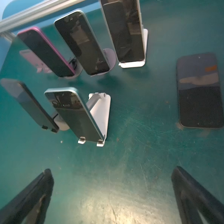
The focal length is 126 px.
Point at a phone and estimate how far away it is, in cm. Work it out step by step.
Position in the image: (200, 90)
Edges: (197, 54), (202, 128)
Apparent size = sqrt((202 - 197)^2 + (128 - 54)^2) = 74 px
Physical size ≈ 14.9 cm
Depth = focal length * physical size / apparent size = 126 * 14.9 / 74 = 25.4 cm
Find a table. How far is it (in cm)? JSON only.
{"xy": [143, 155], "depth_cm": 26.2}
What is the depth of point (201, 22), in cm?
29.8
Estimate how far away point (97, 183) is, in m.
0.281
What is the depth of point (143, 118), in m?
0.284
